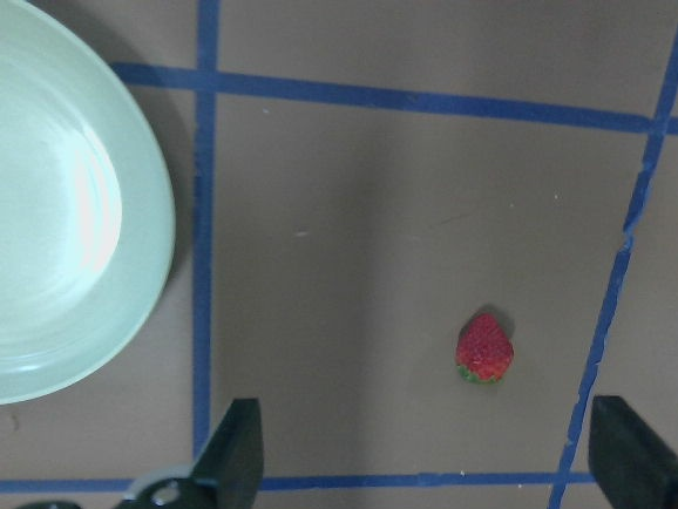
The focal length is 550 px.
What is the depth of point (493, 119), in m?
0.28
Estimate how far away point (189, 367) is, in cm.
30.9
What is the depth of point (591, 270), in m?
0.33
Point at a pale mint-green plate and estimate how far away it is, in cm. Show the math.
Pixel: (87, 208)
Edges: (87, 47), (87, 374)
Apparent size = 374 - 47 = 327 px
Actual size ≈ 15.3 cm
Depth = focal length · actual size / apparent size = 550 · 15.3 / 327 = 25.7 cm
